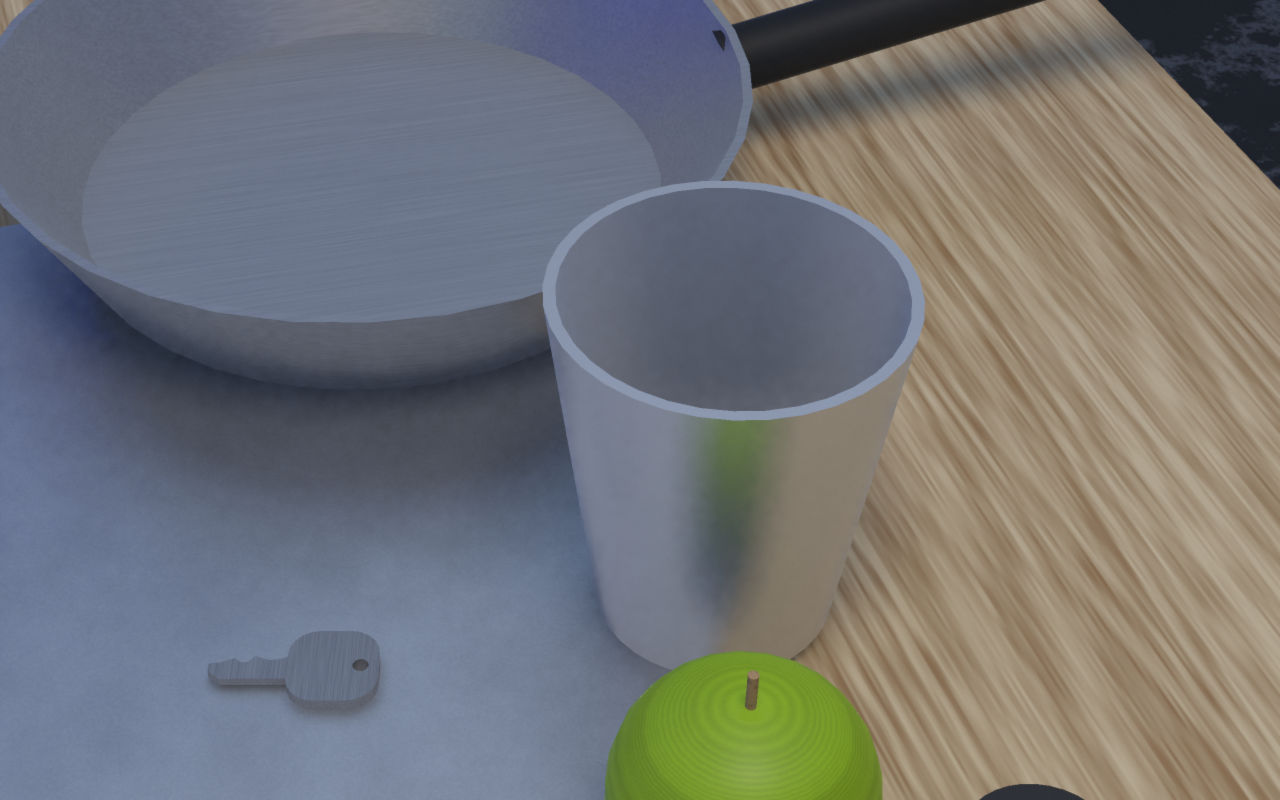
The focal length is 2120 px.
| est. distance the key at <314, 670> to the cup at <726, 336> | 13.5 cm |
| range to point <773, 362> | 55.2 cm |
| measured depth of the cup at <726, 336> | 55.1 cm |
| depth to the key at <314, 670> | 53.2 cm |
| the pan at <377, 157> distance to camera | 69.8 cm |
